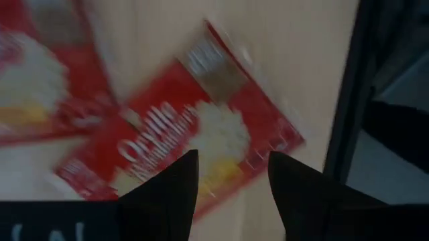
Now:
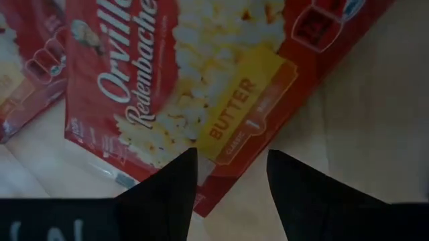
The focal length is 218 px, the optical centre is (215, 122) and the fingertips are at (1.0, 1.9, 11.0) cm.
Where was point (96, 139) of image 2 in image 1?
[87, 180]
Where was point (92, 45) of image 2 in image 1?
[131, 124]
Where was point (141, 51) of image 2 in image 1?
[165, 139]
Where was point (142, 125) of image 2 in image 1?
[137, 178]
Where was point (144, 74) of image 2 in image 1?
[159, 151]
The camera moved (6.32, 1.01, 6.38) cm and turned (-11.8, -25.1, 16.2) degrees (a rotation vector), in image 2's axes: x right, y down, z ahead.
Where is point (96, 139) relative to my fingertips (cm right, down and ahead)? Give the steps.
Same point in image 1: (87, 180)
Lens distortion: small
With the camera's turn undone = (87, 180) rotated by (11.8, 25.1, -16.2) degrees = (208, 145)
Disparity in x = 208 - 96 = 112 px
Pixels from centre = 208 - 215 = -7 px
Depth = (focal length · move right - pixels from centre · move ahead) / disparity = (218 · 6.32 - (-7) · 6.38) / 112 = (1377.76 - (-44.66)) / 112 = 1422.42 / 112 = 12.7 cm
Right of the camera = (x - centre x) · depth / focal length = (96 - 215) · 12.7 / 218 = -6.9 cm
Down from the camera = (y - centre y) · depth / focal length = (139 - 122) · 12.7 / 218 = 1.0 cm
From the fingertips = (right, down, depth) - fingertips = (-6.9, 1.0, 12.7) - (1.0, 1.9, 11.0) = (-7.9, -0.9, 1.7) cm
If I closed now, would that point be between the fingertips? no
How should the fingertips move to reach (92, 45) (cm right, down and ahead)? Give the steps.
Same point in image 1: (131, 124)
Lens distortion: small
With the camera's turn undone = (131, 124) rotated by (11.8, 25.1, -16.2) degrees = (226, 89)
Disparity in x = 226 - 92 = 134 px
Pixels from centre = 226 - 215 = 11 px
Depth = (focal length · move right - pixels from centre · move ahead) / disparity = (218 · 6.32 - 11 · 6.38) / 134 = (1377.76 - 70.18) / 134 = 1307.58 / 134 = 9.8 cm
Right of the camera = (x - centre x) · depth / focal length = (92 - 215) · 9.8 / 218 = -5.5 cm
Down from the camera = (y - centre y) · depth / focal length = (45 - 122) · 9.8 / 218 = -3.5 cm
From the fingertips = (right, down, depth) - fingertips = (-5.5, -3.5, 9.8) - (1.0, 1.9, 11.0) = (-6.5, -5.4, -1.2) cm
If I closed now, would that point be between the fingertips? no
